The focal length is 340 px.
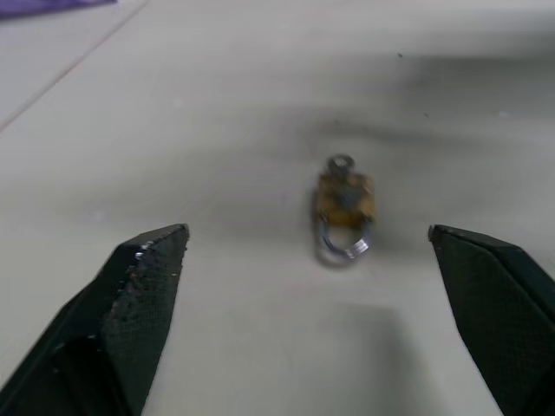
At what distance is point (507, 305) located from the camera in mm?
67

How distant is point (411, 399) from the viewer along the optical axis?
0.310 feet

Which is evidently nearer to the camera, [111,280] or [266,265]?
[111,280]

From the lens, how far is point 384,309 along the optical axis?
112mm

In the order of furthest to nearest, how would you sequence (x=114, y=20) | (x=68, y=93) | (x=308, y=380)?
(x=114, y=20) > (x=68, y=93) > (x=308, y=380)

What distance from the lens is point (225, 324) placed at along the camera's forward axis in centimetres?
10.9

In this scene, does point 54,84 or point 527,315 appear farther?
point 54,84

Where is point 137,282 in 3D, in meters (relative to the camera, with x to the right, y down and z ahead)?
(-0.028, 0.015, 0.068)

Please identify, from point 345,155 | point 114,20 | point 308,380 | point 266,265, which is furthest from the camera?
point 114,20

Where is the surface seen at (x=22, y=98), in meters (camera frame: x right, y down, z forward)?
(-0.169, -0.075, 0.223)

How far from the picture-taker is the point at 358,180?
143mm

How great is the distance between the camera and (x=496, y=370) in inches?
2.80

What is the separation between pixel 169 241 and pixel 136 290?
0.021 metres

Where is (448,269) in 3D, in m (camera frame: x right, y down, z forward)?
(0.046, 0.016, 0.091)

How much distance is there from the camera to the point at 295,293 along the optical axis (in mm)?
119

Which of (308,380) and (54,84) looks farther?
(54,84)

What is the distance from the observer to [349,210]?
133 mm

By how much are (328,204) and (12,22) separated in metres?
0.360

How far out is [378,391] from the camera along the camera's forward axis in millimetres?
97

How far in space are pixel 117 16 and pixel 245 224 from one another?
28.5 centimetres

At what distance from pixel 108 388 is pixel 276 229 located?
86 mm

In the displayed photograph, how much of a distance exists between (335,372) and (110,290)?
0.229ft

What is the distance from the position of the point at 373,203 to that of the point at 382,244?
0.057 feet
